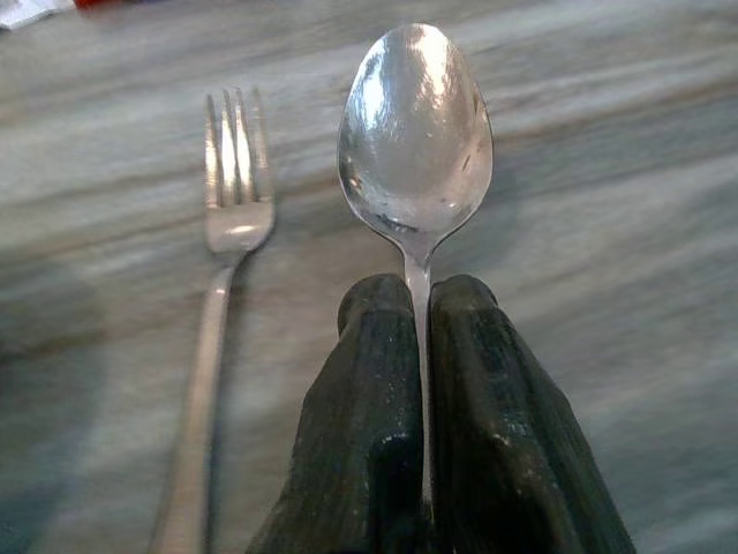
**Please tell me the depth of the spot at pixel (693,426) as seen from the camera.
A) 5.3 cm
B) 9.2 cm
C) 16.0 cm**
B

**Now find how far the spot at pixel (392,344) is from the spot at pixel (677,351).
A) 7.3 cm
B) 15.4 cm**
A

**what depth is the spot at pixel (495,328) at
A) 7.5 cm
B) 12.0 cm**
A

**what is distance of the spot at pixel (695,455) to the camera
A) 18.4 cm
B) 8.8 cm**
B

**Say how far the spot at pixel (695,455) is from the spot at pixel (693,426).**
0.6 cm

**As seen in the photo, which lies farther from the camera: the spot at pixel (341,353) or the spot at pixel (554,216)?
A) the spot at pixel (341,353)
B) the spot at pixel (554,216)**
B

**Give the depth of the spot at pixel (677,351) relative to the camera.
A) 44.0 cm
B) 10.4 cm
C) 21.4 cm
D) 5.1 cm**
B

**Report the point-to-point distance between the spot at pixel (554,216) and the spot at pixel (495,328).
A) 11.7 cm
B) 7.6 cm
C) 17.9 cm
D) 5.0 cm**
B

